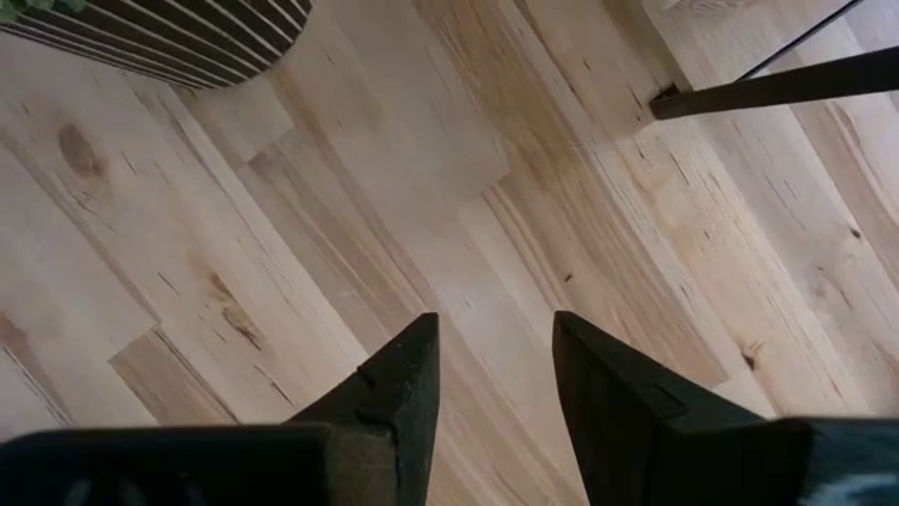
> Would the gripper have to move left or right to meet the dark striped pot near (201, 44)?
Left, I think.
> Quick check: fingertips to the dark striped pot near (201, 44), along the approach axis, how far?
Roughly 0.107 meters ahead of the tips.
